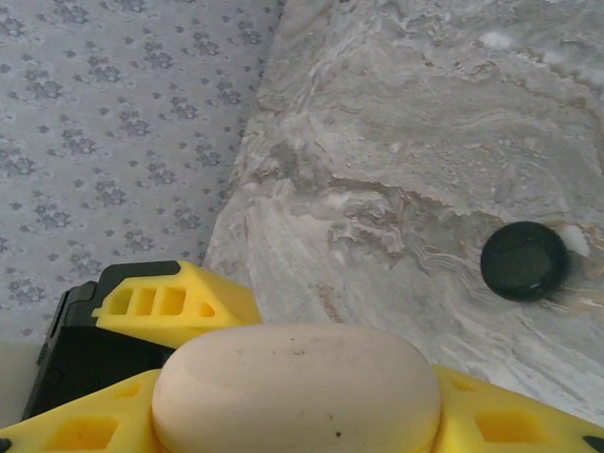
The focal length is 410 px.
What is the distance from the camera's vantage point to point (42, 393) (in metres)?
0.14

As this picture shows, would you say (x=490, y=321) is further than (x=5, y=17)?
No

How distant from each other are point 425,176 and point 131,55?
51.3 centimetres

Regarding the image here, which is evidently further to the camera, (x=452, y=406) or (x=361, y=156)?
(x=361, y=156)

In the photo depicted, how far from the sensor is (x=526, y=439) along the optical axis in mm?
65

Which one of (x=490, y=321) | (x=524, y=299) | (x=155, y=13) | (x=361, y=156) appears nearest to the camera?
(x=524, y=299)

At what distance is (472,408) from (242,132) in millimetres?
714

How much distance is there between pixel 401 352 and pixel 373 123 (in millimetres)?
379

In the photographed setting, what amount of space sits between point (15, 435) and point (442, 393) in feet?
0.24

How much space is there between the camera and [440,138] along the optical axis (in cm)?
34.8

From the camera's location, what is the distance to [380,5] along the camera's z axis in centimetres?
47.9

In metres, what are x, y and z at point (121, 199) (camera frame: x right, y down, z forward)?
(-0.286, -0.043, 0.645)

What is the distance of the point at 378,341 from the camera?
7.3cm

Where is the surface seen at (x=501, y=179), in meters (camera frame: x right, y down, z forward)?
(0.140, -0.033, 0.293)

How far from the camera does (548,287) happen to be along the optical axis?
23.3 cm

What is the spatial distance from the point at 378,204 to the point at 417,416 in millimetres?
326

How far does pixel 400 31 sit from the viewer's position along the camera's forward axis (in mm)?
435

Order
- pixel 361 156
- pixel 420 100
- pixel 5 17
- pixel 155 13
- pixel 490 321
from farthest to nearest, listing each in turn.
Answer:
pixel 155 13 > pixel 5 17 > pixel 361 156 > pixel 420 100 > pixel 490 321

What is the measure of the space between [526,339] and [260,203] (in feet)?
1.27

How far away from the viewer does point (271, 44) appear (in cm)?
75.7

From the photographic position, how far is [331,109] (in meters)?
0.49

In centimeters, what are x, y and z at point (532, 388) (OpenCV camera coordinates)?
(13.3, 9.3, 23.6)

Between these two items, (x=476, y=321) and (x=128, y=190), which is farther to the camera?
(x=128, y=190)
